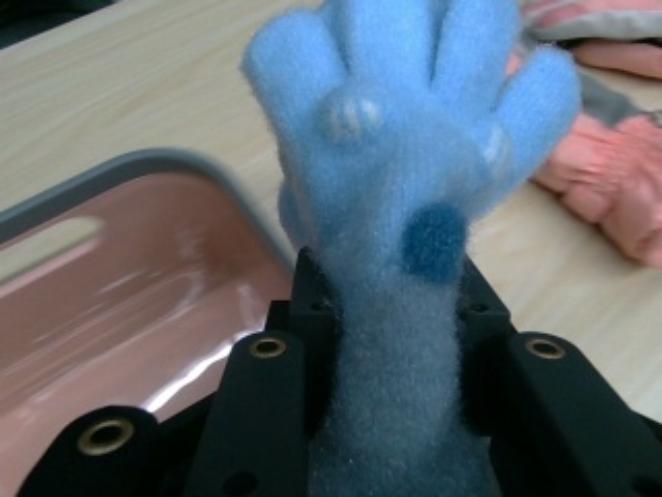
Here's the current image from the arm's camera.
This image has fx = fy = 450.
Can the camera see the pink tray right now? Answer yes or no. Yes.
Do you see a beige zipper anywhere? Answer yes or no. No.
